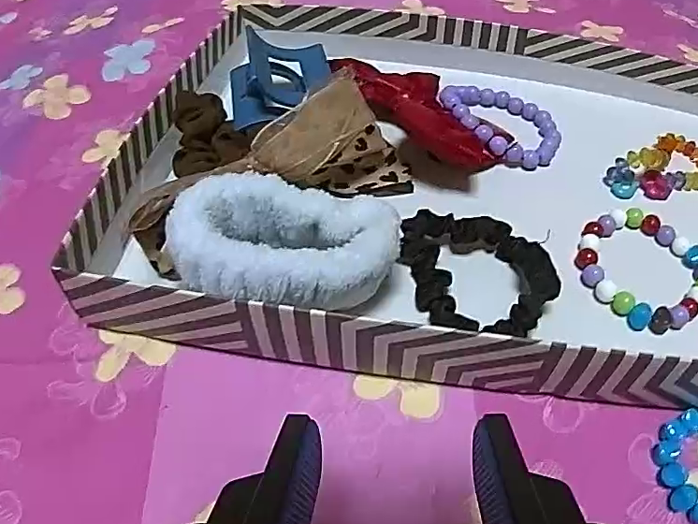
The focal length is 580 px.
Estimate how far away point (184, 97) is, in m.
0.257
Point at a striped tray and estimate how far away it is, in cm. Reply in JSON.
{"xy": [276, 332], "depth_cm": 19.0}
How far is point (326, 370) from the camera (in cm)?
21.0
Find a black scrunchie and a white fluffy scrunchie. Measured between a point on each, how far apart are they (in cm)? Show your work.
Black scrunchie: at (427, 231), depth ≈ 23.8 cm
White fluffy scrunchie: at (219, 240), depth ≈ 17.8 cm
Gap across the image ≈ 7.0 cm
Depth gap = 23.8 - 17.8 = 6.0 cm
Straight-line distance = √(gap across the image² + depth gap²) = √(7.0² + 6.0²) = 9.2 cm
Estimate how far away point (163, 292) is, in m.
0.180
